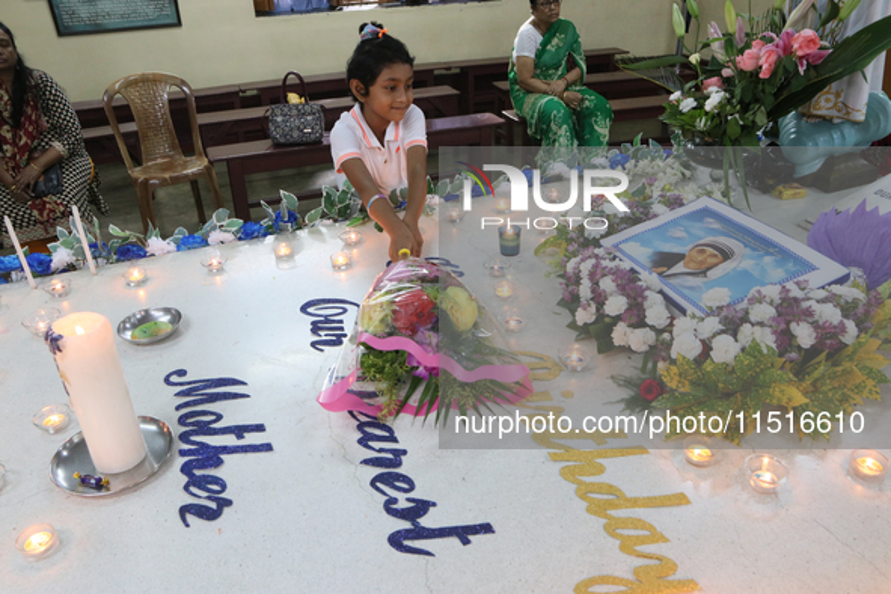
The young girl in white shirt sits 2.18 metres from the camera.
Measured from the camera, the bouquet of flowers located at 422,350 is 1.35 metres away.
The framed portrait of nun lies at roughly 1.37 metres from the camera.
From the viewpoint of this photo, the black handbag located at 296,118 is 3.08 metres away.
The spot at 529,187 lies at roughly 1.67 metres from the camera.
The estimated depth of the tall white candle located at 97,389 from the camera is 1.21 metres.
